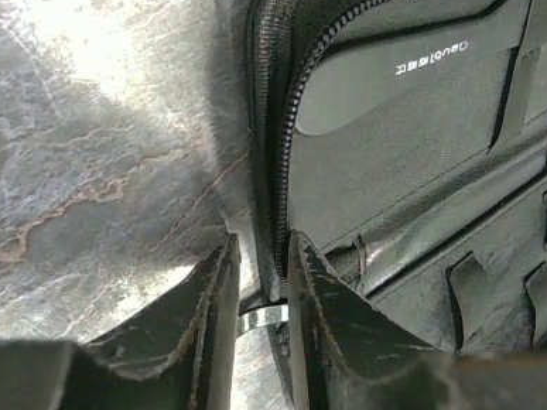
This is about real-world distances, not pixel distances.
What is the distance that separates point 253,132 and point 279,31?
0.084 ft

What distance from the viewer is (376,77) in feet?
0.451

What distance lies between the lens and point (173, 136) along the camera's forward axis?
0.124m

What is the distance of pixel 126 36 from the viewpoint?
0.105 meters

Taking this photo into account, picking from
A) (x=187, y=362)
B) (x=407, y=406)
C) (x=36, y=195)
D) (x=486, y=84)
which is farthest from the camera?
(x=486, y=84)

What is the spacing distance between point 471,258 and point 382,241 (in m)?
0.059

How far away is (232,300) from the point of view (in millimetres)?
143

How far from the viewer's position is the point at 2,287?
0.378 ft

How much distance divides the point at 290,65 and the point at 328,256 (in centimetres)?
7.0

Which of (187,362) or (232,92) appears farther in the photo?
(232,92)

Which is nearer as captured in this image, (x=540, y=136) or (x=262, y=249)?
(x=262, y=249)

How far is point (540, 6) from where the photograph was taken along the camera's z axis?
170mm

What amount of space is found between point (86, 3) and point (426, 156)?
120 mm

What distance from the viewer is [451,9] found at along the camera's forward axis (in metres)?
0.145

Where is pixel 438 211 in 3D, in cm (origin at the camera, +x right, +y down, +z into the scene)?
(6.0, 0.2, 20.1)

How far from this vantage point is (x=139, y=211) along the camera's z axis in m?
0.128

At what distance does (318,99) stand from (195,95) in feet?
0.095

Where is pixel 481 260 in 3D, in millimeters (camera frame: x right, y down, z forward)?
(86, 23, 231)

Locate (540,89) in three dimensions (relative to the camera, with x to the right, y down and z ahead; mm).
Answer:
(100, -43, 206)

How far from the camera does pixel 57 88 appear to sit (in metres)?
0.102

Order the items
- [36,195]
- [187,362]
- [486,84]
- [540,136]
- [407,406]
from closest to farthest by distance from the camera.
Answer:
[407,406] < [187,362] < [36,195] < [486,84] < [540,136]
